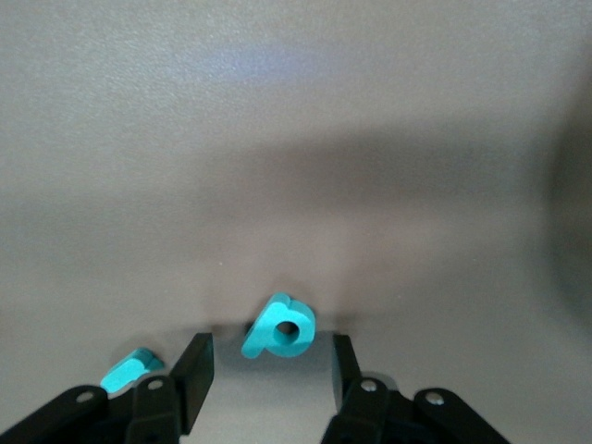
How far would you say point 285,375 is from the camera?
167mm

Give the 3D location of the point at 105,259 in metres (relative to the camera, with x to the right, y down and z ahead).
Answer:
(-0.083, 0.016, 0.153)

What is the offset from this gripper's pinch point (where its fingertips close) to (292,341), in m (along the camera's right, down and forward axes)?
(0.008, -0.009, -0.012)

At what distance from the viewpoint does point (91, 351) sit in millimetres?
167

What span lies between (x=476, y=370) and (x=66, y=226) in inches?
7.54

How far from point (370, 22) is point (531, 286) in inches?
4.84

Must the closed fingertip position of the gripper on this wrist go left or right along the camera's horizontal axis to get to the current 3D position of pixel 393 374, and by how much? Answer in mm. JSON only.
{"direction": "right", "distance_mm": 55}

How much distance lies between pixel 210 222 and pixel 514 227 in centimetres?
12.2

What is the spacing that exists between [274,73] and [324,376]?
13.3 centimetres

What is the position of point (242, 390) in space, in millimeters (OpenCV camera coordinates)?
(-27, 80, 171)

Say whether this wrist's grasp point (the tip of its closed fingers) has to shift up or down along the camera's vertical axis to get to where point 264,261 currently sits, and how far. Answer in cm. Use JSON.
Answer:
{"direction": "up", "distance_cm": 4.4}

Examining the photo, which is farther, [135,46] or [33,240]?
[33,240]

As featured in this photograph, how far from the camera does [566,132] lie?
13.0 cm

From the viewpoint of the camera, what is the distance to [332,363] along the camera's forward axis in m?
0.161

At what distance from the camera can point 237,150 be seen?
0.137 m

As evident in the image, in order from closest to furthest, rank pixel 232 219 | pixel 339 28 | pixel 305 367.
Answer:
pixel 339 28
pixel 232 219
pixel 305 367

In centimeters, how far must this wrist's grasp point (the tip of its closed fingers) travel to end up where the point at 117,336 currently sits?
7.3

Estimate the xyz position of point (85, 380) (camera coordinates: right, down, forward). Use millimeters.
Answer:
(-104, 77, 173)

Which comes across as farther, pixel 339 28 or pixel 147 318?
pixel 147 318

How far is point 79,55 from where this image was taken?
12.9 centimetres

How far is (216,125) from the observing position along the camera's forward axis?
13.5cm

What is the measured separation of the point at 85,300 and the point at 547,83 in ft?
0.672

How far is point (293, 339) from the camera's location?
0.154 meters

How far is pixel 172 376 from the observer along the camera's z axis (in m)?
0.121

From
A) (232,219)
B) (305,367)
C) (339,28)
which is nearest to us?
(339,28)

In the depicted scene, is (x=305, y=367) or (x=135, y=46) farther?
(x=305, y=367)
